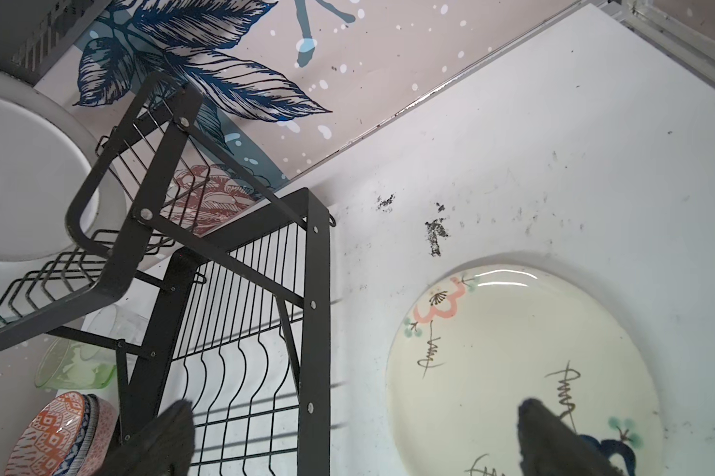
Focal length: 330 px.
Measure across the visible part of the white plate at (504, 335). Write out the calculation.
Actual size: about 19.7 cm
Edges: (390, 423), (641, 360)
Size in pixels = sqrt((641 - 390)^2 + (423 - 360)^2) = 259 px
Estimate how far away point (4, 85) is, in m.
0.282
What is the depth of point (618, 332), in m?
0.242
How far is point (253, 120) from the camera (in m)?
0.541
